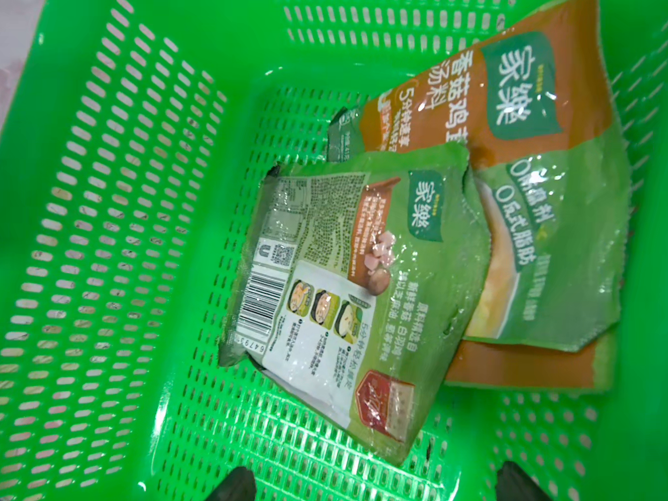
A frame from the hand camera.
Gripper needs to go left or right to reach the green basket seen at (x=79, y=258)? Left.
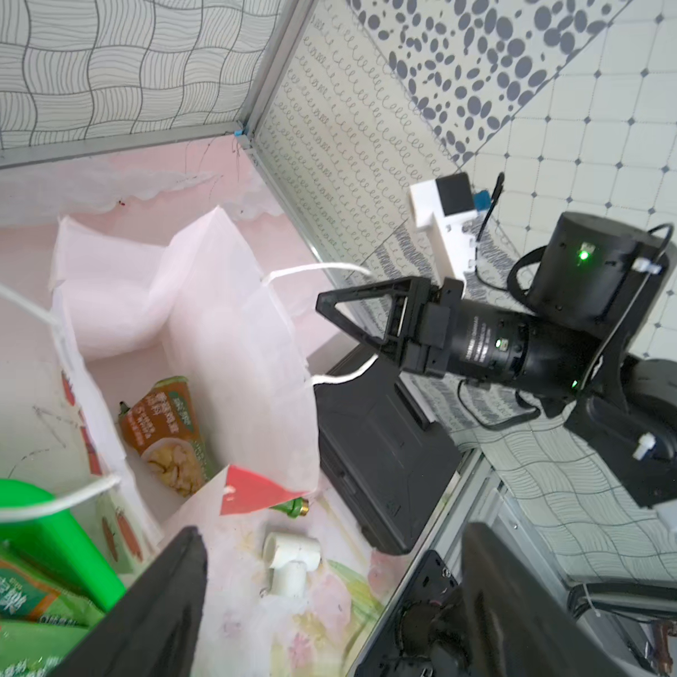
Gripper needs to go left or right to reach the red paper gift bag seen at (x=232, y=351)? Left.
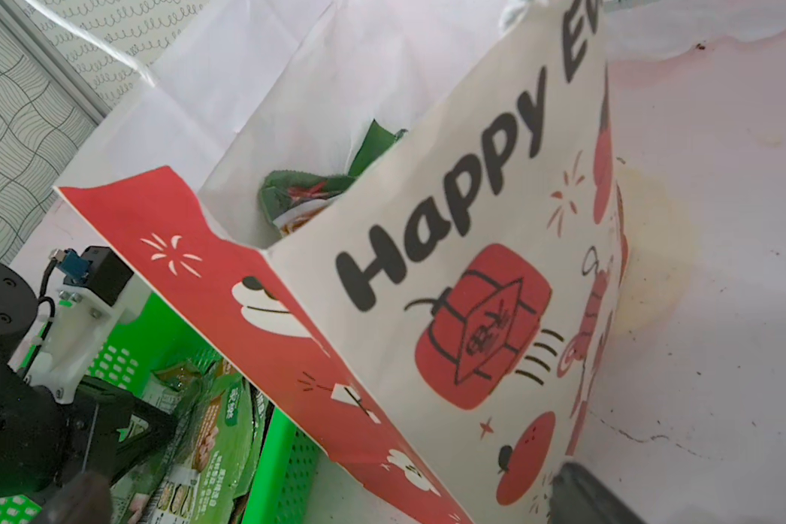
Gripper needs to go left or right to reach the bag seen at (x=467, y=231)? Right.
